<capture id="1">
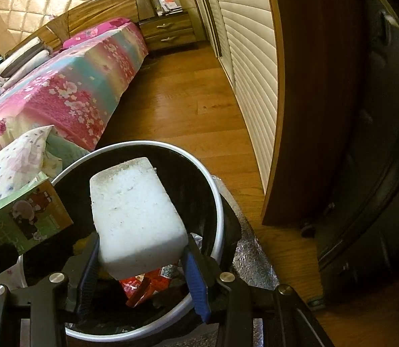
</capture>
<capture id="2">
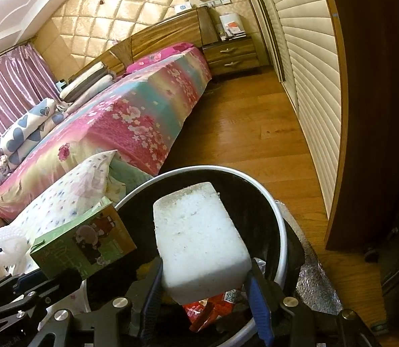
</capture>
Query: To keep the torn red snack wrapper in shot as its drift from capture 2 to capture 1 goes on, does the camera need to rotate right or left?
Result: left
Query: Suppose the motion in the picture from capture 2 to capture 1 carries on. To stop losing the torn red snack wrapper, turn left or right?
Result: left
